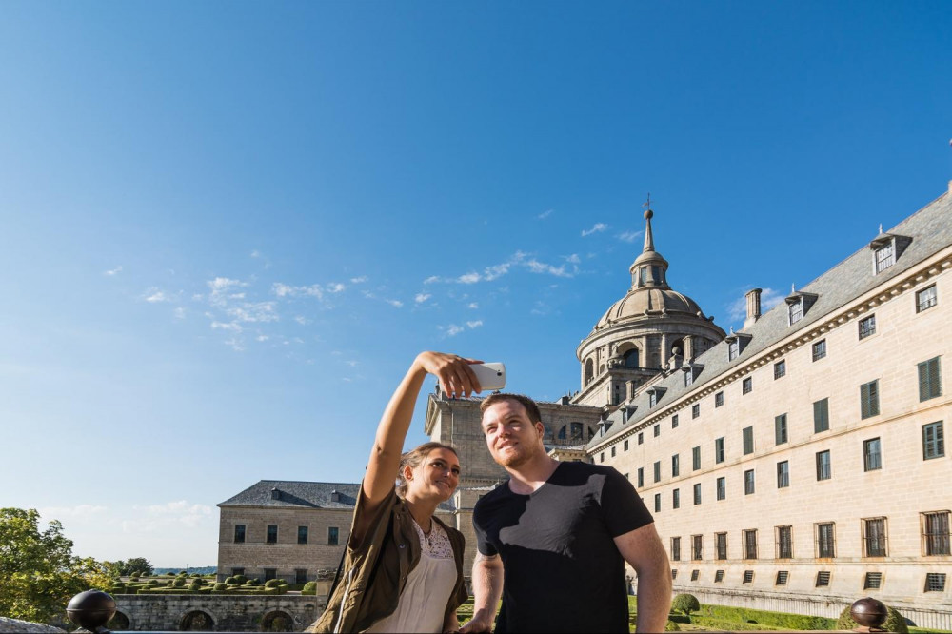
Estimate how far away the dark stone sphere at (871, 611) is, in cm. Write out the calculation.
Edges: (849, 613), (888, 613)
Actual size: about 21.7 cm
Size in the image = 888 - 849 = 39 px
Focal length: about 700 px
Depth = focal length * actual size / size in the image = 700 * 21.7 / 39 = 389.5 cm
